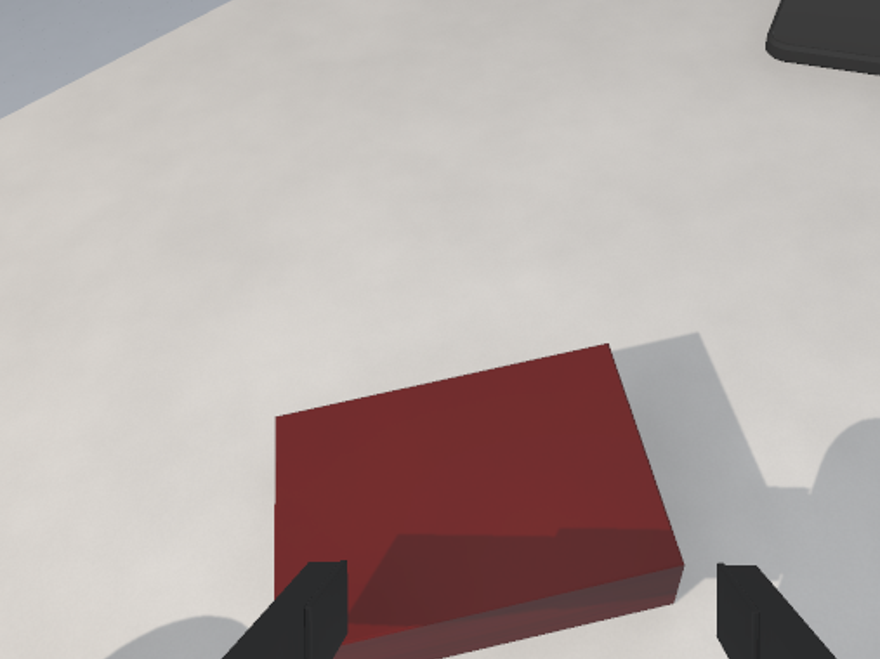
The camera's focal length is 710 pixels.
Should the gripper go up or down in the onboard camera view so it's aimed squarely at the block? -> Up.
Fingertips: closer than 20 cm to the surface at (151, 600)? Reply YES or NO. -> YES.
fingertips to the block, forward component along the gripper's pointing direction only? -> Approximately 1.8 cm.
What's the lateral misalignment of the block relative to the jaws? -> Left: 1.3 cm.
